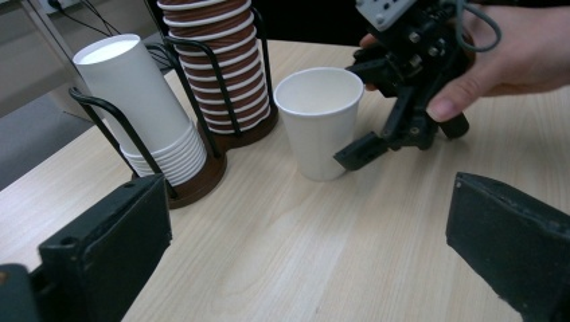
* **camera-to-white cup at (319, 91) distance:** 27.9 cm.
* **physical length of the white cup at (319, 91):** 10.5 cm.
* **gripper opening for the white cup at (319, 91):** 6.4 cm.
